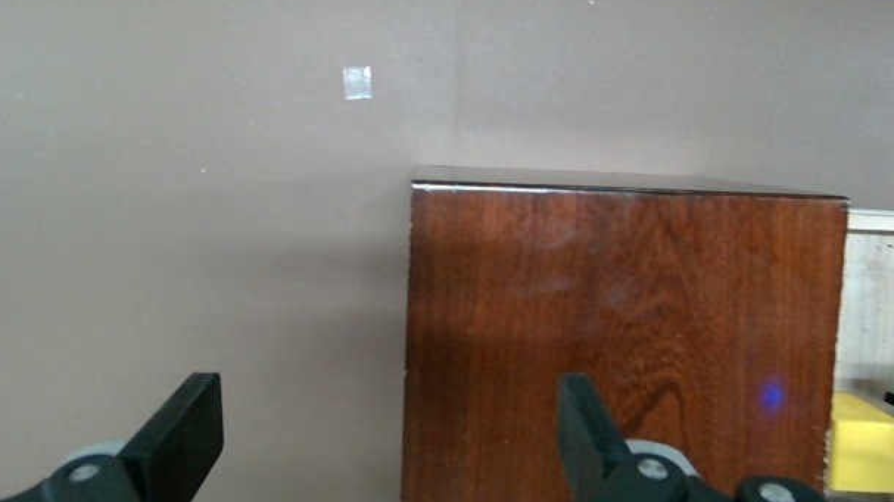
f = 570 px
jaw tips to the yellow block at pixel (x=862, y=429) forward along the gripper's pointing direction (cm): 20.9
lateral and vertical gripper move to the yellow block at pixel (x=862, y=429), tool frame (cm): 30.4 right / 12.6 down
